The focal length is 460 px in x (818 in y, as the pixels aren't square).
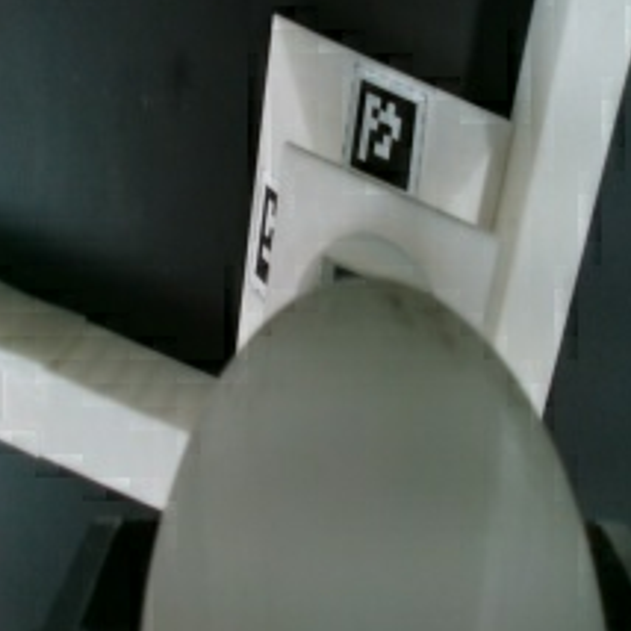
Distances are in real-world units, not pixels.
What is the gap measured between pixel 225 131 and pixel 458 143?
0.283 feet

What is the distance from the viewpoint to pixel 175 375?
19.0 cm

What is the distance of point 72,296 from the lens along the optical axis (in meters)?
0.20

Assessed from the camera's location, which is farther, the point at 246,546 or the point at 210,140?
the point at 210,140

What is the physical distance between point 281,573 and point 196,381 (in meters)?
0.14

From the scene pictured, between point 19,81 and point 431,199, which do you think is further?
point 19,81

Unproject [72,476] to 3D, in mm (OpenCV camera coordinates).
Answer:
(-109, 40, 212)

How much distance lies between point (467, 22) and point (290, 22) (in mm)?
63

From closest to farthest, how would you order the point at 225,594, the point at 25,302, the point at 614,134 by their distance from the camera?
the point at 225,594, the point at 614,134, the point at 25,302

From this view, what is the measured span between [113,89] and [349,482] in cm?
15.4

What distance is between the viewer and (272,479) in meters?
0.07

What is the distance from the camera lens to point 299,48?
0.16m

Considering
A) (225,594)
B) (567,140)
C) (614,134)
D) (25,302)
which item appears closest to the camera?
(225,594)

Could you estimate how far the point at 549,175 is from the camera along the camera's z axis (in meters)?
0.14

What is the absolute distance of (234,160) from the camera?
0.18 meters

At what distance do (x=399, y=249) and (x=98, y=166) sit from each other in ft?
0.42

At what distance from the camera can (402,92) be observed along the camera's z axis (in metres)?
0.16

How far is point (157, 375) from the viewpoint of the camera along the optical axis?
187 mm

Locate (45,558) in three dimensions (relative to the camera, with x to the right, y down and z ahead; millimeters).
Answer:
(-125, 64, 220)

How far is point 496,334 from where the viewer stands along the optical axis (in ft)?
0.50

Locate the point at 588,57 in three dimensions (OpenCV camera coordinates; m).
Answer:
(0.080, -0.043, 0.136)

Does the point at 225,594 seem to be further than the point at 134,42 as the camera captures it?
No

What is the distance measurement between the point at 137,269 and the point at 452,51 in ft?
0.43
